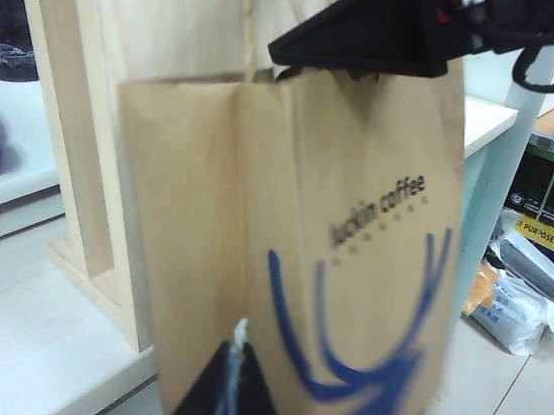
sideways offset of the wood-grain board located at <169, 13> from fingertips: 4.5cm left
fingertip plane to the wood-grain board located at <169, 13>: 15.7cm
